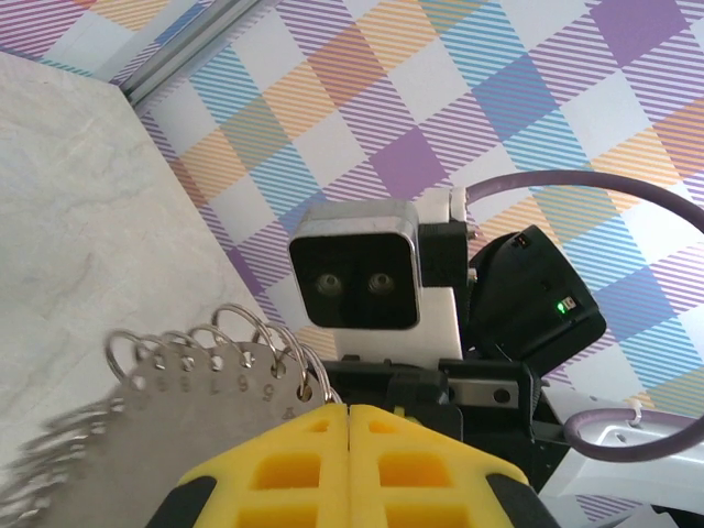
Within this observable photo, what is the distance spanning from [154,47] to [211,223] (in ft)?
0.908

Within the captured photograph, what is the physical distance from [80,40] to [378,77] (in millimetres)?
396

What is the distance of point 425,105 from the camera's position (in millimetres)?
633

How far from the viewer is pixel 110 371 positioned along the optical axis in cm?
36.9

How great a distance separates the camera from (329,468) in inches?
2.60

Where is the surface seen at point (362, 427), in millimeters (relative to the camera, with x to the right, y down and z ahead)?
(3, 30, 79)

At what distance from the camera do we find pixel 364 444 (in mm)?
72

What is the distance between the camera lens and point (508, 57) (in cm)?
60.0

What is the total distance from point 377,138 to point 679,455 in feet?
1.716

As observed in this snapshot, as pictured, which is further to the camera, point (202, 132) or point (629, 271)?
point (202, 132)

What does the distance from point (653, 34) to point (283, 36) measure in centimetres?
50.9

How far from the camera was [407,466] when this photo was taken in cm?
7.2

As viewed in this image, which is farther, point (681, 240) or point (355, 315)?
point (681, 240)

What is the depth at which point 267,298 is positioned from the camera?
73.8 cm

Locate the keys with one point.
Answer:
[210, 380]

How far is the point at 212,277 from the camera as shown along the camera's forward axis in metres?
0.589

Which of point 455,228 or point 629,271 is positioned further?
point 629,271

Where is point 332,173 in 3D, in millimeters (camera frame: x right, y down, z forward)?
(-20, -144, 678)
